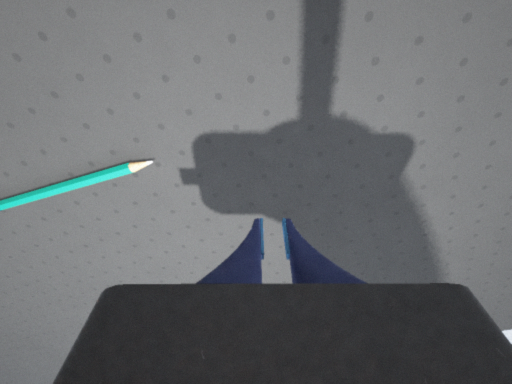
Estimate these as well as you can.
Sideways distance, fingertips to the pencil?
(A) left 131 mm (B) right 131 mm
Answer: (A)
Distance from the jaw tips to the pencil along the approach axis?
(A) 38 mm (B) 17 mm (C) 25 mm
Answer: (A)
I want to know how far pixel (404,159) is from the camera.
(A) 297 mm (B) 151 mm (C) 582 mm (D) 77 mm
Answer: (B)
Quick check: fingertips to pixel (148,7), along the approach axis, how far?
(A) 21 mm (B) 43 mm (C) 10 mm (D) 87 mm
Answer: (B)
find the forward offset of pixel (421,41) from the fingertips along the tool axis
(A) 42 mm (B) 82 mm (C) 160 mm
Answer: (A)
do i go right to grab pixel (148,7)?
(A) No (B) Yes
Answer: (A)
